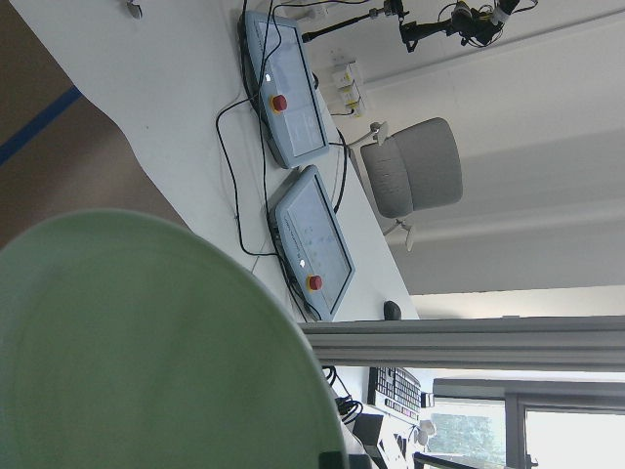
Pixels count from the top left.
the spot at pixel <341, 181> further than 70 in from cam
Nope.
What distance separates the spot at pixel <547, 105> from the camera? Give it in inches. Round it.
87 in.
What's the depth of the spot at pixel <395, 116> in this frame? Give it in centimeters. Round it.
250 cm.
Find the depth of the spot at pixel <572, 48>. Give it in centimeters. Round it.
200 cm.
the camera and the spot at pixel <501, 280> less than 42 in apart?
Nope.
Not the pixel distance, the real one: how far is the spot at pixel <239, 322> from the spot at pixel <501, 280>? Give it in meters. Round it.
2.33 m.
